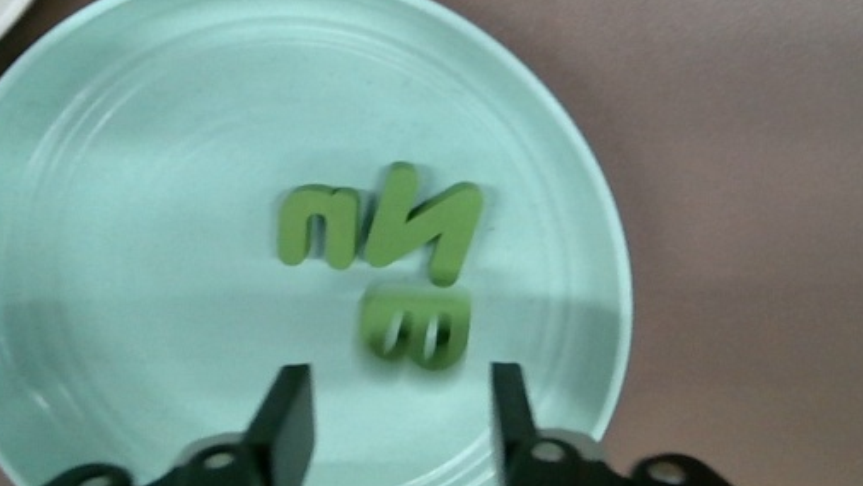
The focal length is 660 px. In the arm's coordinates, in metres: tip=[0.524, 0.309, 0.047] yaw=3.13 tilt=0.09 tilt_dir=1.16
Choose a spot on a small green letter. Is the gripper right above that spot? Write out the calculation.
Small green letter: at (418, 323)
Spot straight below the gripper: (411, 320)
Offset right in the image ≈ 0.002 m
Offset up in the image ≈ -0.001 m
Image right, in the arm's axes = (cos(yaw), sin(yaw)) = (cos(3.13), sin(3.13)) = (-1.000, 0.012)
Image up, in the arm's axes = (-sin(yaw), cos(yaw)) = (-0.012, -1.000)
Move = offset right · image right + offset up · image up = 0.002 · (-1.000, 0.012) + (-0.001) · (-0.012, -1.000) = (-0.002, 0.001) m
Goal = tip + move = (0.524, 0.309) + (-0.002, 0.001) = (0.522, 0.310) m
Distance to move = √((-0.002)² + 0.001²) = 0.002 m
Lined up (within 0.02 m)? 0.002 < 0.02, so yes
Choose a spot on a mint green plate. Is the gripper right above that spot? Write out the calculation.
Mint green plate: at (123, 312)
Spot straight below the gripper: (411, 320)
Offset right in the image ≈ -0.095 m
Offset up in the image ≈ -0.001 m
Image right, in the arm's axes = (cos(yaw), sin(yaw)) = (cos(3.13), sin(3.13)) = (-1.000, 0.012)
Image up, in the arm's axes = (-sin(yaw), cos(yaw)) = (-0.012, -1.000)
Move = offset right · image right + offset up · image up = -0.095 · (-1.000, 0.012) + (-0.001) · (-0.012, -1.000) = (0.095, 0.000) m
Goal = tip + move = (0.524, 0.309) + (0.095, 0.000) = (0.619, 0.309) m
Distance to move = √(0.095² + 0.000²) = 0.095 m
Lined up (within 0.02 m)? 0.095 ≥ 0.02, so no
